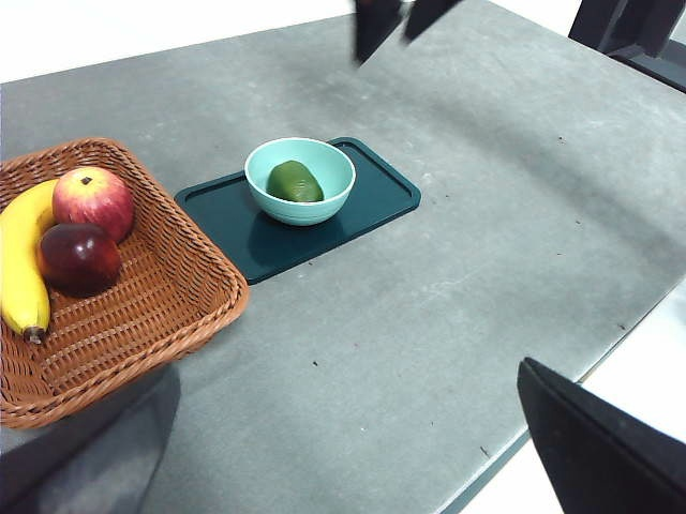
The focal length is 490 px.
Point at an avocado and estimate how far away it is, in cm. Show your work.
Location: (294, 181)
Endpoints: (268, 181), (316, 181)
Span in the image = 316 − 268 = 48 px
Actual span ≈ 5.3 cm
Distance from the camera = focal length × actual span ÷ span in the image = 490 × 5.3 ÷ 48 = 54.1 cm
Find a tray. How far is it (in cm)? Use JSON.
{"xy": [374, 197], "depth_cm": 60.4}
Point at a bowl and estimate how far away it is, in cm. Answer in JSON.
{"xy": [264, 162], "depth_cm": 55.3}
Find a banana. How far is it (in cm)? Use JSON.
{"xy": [19, 269], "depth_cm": 40.8}
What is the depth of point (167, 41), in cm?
78.7
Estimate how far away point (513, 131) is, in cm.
75.1
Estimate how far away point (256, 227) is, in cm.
54.4
